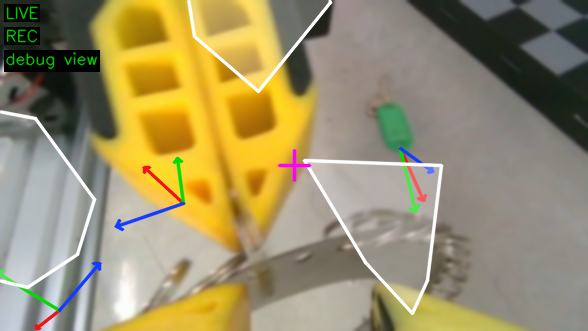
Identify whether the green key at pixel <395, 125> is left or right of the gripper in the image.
Right

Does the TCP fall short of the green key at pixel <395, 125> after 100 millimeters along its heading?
Yep

